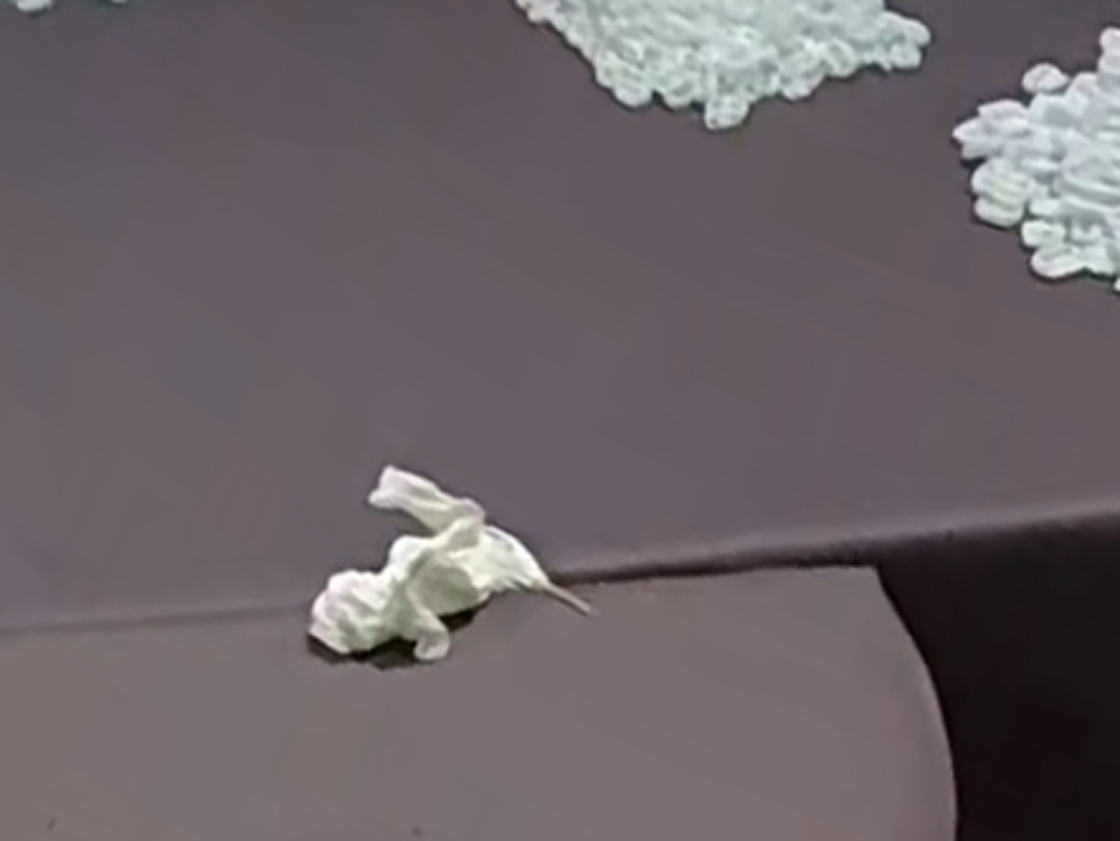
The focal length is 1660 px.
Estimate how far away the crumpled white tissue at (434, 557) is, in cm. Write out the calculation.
Endpoints: (368, 496), (591, 612)
Actual size ≈ 8.7 cm
Size in the image = √((591 − 368)² + (612 − 496)²) = 251 px
Depth = focal length × actual size / size in the image = 1660 × 8.7 / 251 = 57.5 cm
